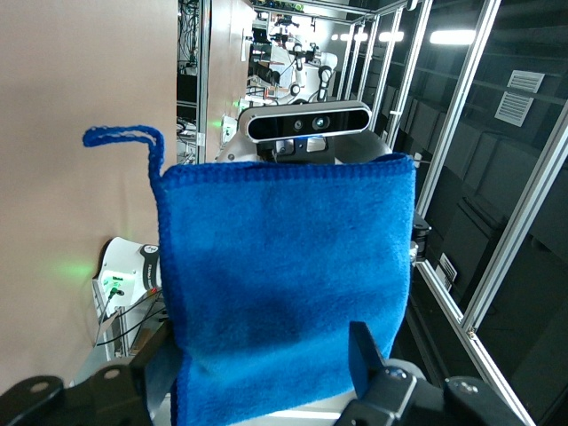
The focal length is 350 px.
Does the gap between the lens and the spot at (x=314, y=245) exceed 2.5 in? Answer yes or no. Yes
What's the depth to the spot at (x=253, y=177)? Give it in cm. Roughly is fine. 12 cm
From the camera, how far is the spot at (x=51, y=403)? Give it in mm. 99 mm
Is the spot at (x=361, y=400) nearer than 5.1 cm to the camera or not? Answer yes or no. No
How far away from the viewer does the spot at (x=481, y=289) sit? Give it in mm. 1017 mm
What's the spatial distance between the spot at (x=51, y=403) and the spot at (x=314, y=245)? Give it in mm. 97 mm
